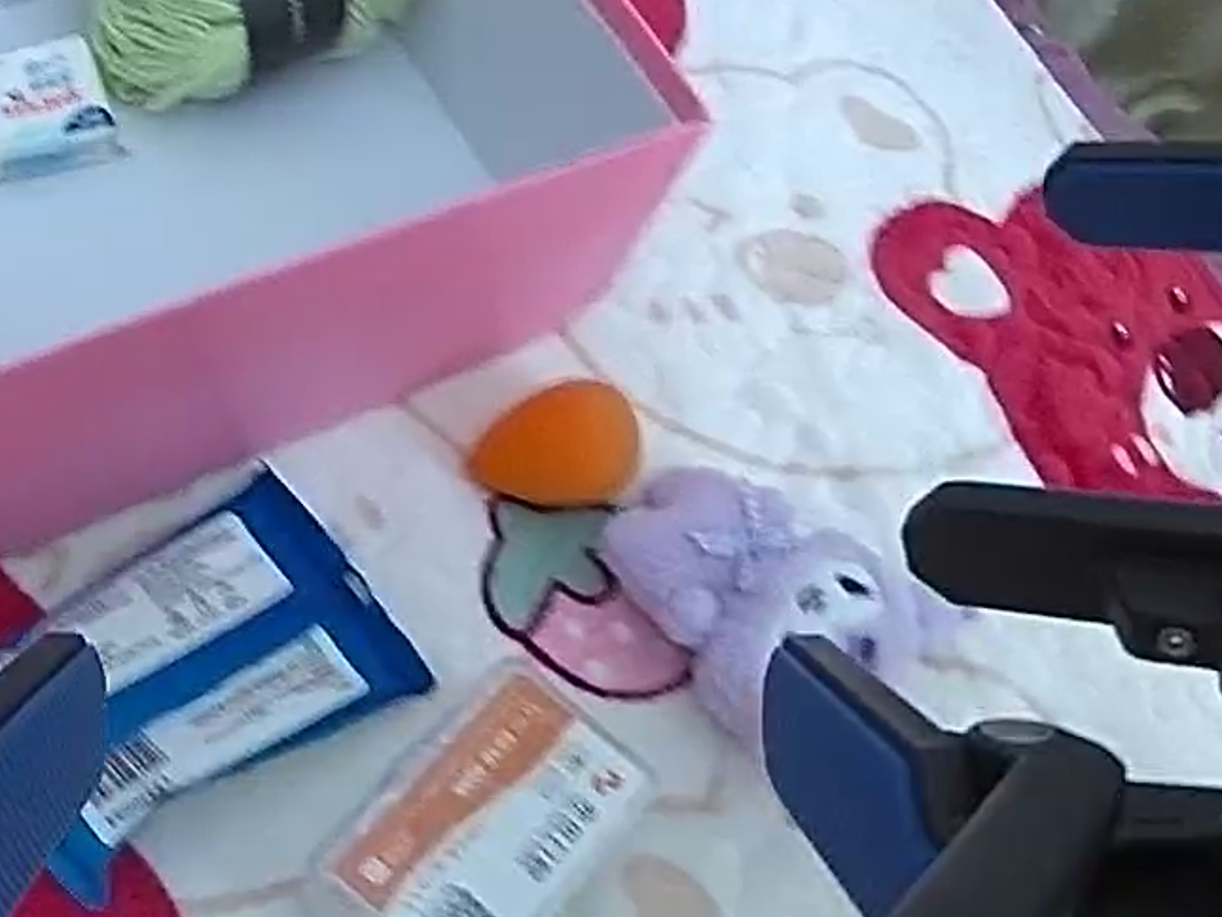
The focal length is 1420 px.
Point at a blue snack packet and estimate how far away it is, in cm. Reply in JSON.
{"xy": [197, 650], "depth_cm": 37.9}
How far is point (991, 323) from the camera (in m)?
0.528
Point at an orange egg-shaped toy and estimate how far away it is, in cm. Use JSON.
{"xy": [563, 440], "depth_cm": 42.8}
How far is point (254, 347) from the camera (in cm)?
36.0
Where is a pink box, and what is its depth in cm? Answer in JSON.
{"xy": [197, 336], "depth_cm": 34.1}
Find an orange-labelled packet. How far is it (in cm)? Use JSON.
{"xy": [482, 847], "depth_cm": 35.1}
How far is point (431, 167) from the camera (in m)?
0.503
